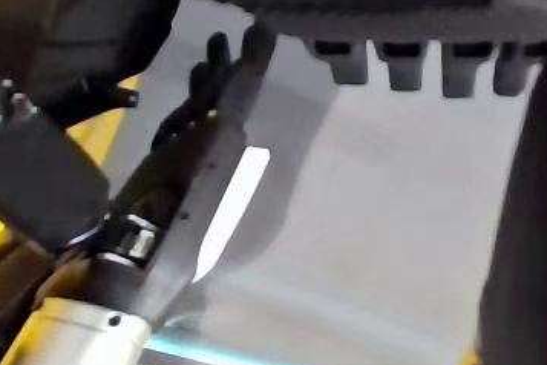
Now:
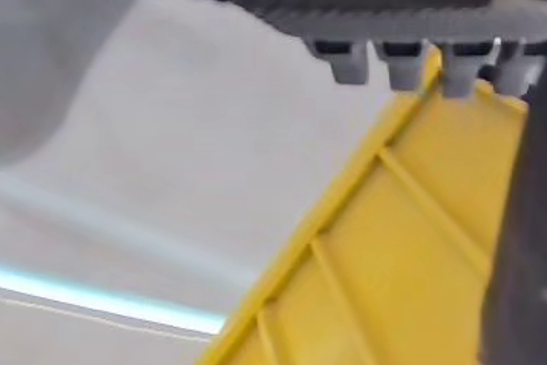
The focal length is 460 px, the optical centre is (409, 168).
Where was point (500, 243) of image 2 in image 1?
on the gripper
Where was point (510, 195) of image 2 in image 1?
on the gripper
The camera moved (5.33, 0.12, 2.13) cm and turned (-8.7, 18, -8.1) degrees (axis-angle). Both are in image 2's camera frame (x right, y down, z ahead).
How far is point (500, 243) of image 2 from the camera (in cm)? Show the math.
Same point in image 1: it moves with the camera, so can't triangulate
Depth ≈ 5.8 cm
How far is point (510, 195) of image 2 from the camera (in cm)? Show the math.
Same point in image 1: it moves with the camera, so can't triangulate
Depth ≈ 5.7 cm
